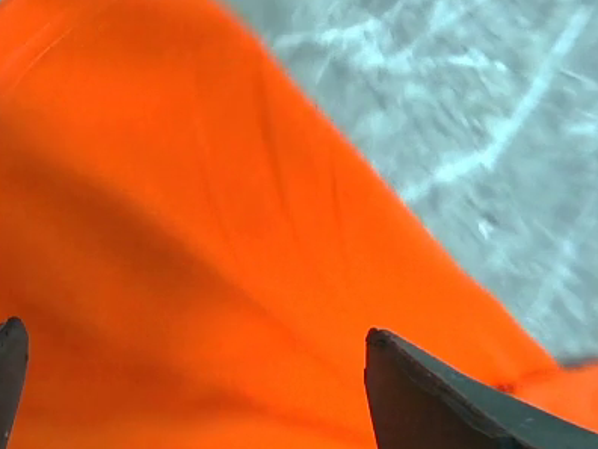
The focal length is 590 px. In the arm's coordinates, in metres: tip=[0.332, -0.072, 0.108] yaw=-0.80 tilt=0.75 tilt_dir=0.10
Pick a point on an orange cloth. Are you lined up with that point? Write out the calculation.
Orange cloth: at (117, 177)
Spot straight below the gripper: (80, 246)
Error right in the image ≈ 0.015 m
Error up in the image ≈ 0.026 m
Image right, in the arm's axes = (cos(yaw), sin(yaw)) = (cos(-0.80), sin(-0.80)) = (0.697, -0.717)
Image up, in the arm's axes = (-sin(yaw), cos(yaw)) = (0.717, 0.697)
Move = error right × image right + error up × image up = 0.015 × (0.697, -0.717) + 0.026 × (0.717, 0.697) = (0.029, 0.007) m
New position = tip + move = (0.332, -0.072) + (0.029, 0.007) = (0.361, -0.065) m
Length of the move = √(0.029² + 0.007²) = 0.030 m
Lined up (within 0.02 m)? 0.030 ≥ 0.02, so no
